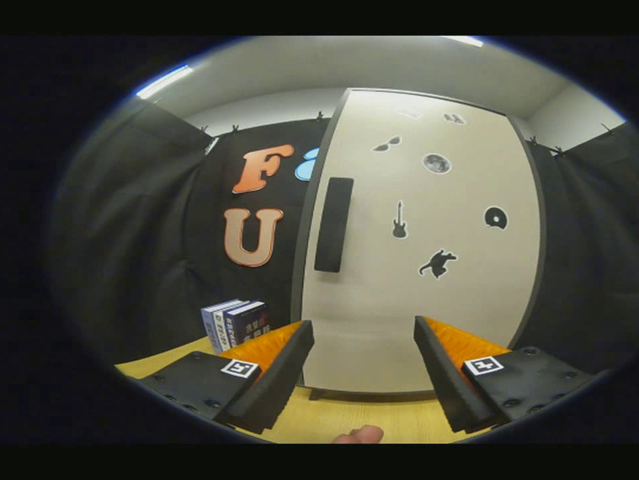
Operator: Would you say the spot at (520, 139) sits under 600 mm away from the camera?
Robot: Yes
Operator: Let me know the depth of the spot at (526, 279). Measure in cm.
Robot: 22.1 cm
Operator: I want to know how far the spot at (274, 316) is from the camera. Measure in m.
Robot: 0.870 m
